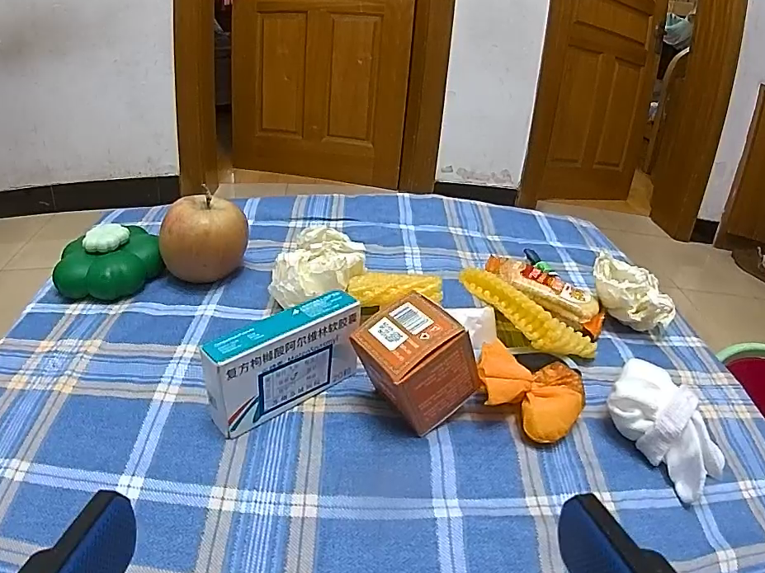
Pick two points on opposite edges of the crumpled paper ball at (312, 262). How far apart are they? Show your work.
Real size: about 6.3 cm
Edges: (272, 276), (363, 246)
Size in pixels = sqrt((363 - 272)^2 + (276 - 246)^2) = 96 px
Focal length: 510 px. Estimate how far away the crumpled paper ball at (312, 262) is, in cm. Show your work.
Distance = focal length * real size / size in pixels = 510 * 6.3 / 96 = 33.5 cm
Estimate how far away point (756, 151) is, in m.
1.699
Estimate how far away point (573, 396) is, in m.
0.258
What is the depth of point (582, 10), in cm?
162.9
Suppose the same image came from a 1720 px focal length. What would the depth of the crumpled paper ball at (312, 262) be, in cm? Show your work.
Distance = focal length * real size / size in pixels = 1720 * 6.3 / 96 = 112.9 cm
